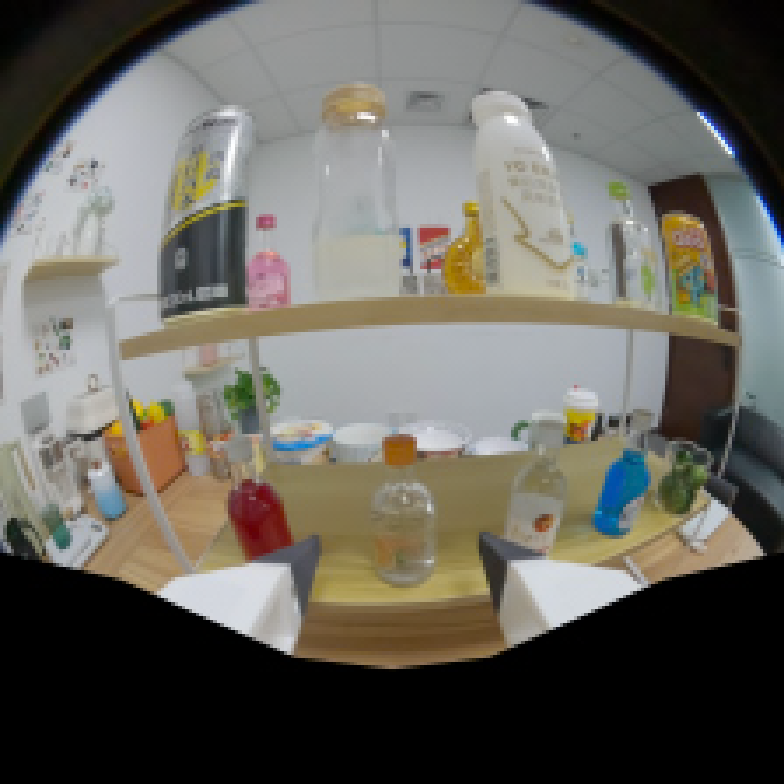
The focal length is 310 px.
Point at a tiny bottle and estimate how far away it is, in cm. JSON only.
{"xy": [404, 509], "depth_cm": 15.6}
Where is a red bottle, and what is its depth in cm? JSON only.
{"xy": [257, 512], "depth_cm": 16.3}
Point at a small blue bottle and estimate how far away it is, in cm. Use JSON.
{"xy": [628, 481], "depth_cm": 16.5}
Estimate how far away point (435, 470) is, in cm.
32.0
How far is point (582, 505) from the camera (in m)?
0.223
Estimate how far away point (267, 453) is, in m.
0.344
